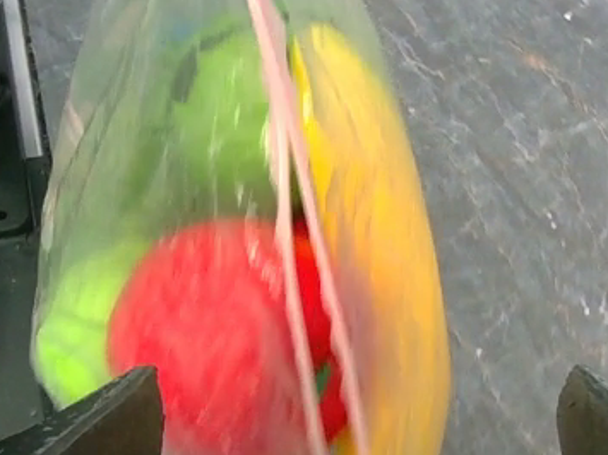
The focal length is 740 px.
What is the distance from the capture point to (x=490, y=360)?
414mm

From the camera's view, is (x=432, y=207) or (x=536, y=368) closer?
(x=536, y=368)

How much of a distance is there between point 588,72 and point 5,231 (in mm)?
399

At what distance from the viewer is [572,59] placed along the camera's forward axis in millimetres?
532

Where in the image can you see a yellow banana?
(386,269)

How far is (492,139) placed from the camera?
0.492m

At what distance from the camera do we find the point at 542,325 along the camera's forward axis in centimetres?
42.6

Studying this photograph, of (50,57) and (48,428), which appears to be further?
(50,57)

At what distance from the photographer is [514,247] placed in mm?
452

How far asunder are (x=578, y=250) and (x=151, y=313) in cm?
32.0

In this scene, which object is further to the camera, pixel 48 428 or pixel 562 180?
pixel 562 180

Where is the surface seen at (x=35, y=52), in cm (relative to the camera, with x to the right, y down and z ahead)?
(-17.2, -11.2, 50.8)

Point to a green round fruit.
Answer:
(220, 106)

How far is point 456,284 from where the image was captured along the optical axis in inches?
17.19

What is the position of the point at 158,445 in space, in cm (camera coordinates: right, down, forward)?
(-2.8, 4.2, 14.2)

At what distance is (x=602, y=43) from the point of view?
54.1cm

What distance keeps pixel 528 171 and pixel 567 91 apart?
79mm

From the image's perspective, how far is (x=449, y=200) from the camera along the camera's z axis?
18.33 inches

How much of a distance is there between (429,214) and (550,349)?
0.111 meters
